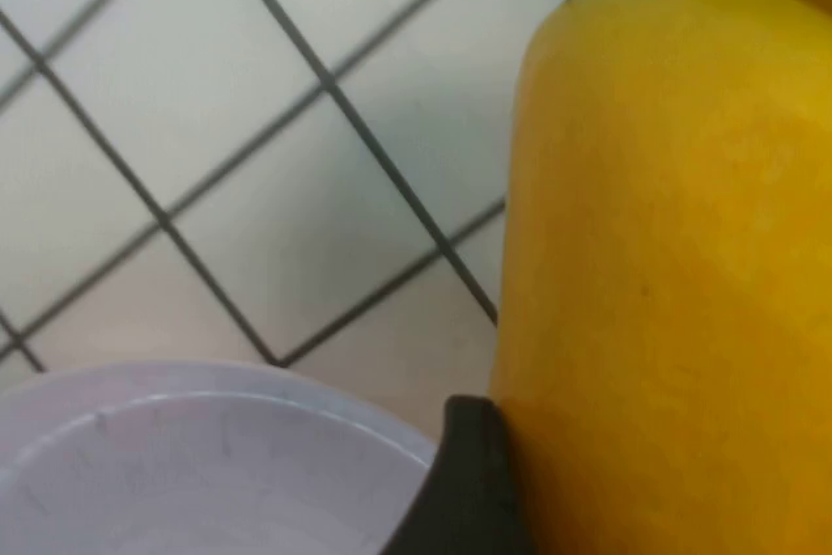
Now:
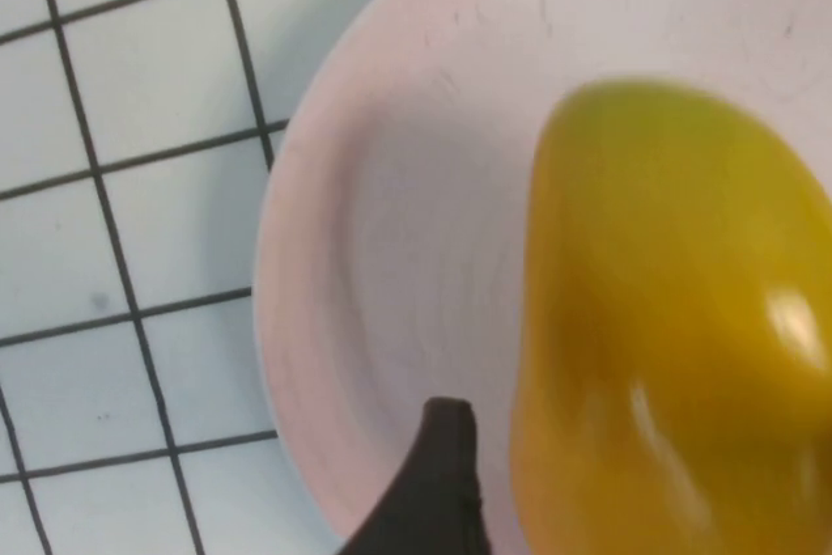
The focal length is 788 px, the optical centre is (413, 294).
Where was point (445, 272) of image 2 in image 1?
out of view
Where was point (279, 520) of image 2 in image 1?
out of view
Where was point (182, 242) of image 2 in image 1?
out of view
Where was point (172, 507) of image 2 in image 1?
out of view
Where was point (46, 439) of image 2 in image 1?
out of view
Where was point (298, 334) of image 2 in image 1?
out of view
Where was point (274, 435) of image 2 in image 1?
out of view
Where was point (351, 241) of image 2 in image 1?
out of view
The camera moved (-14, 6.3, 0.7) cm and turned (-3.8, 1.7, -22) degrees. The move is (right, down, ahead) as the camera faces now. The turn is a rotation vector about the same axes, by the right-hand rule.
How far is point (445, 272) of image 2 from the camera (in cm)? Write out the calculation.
In image 1: out of view, so can't triangulate
Estimated depth: about 19.9 cm
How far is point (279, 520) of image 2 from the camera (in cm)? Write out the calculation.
In image 1: out of view, so can't triangulate
Estimated depth: about 22.2 cm
